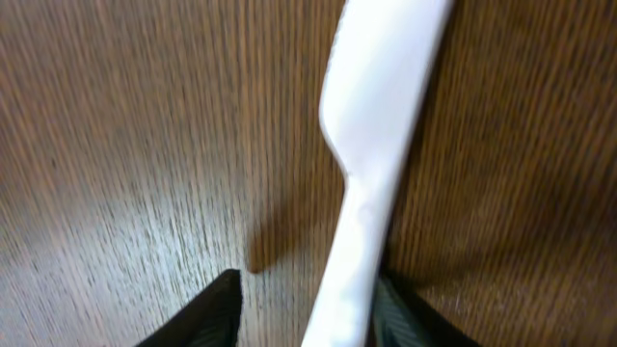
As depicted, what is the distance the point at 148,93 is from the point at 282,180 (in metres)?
0.044

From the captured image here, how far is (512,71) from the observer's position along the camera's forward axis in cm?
7.1

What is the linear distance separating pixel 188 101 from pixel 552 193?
98 mm

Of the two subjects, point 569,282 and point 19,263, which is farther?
point 19,263

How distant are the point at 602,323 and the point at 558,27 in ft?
0.284

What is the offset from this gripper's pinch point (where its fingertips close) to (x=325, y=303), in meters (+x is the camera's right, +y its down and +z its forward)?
(0.006, 0.007, 0.004)

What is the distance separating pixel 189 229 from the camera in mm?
99

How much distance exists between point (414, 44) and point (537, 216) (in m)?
0.056

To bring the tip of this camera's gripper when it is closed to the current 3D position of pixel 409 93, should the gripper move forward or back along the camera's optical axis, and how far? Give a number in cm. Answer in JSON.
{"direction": "back", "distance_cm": 2.2}

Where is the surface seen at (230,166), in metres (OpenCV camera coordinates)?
(-0.022, -0.002, 0.089)

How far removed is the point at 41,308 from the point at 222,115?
4.45 inches

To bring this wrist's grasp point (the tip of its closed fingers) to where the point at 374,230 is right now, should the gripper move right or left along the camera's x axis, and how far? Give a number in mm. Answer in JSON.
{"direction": "right", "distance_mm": 19}

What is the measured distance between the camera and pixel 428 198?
0.084 meters

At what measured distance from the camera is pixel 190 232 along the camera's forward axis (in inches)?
3.90

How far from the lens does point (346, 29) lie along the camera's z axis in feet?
0.233

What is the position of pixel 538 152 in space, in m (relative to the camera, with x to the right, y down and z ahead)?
(0.057, -0.005, 0.077)

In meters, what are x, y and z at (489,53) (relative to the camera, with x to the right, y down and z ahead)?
(0.041, -0.027, 0.070)

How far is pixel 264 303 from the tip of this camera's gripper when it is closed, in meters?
0.020

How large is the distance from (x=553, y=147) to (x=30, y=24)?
0.139m

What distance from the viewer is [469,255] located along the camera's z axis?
0.089 meters

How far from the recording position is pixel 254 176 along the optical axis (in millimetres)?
89

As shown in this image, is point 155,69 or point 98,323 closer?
point 155,69

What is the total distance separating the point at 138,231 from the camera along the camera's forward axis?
0.334ft

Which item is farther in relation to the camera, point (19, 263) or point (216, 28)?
point (19, 263)

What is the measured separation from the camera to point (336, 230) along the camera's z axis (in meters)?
0.090
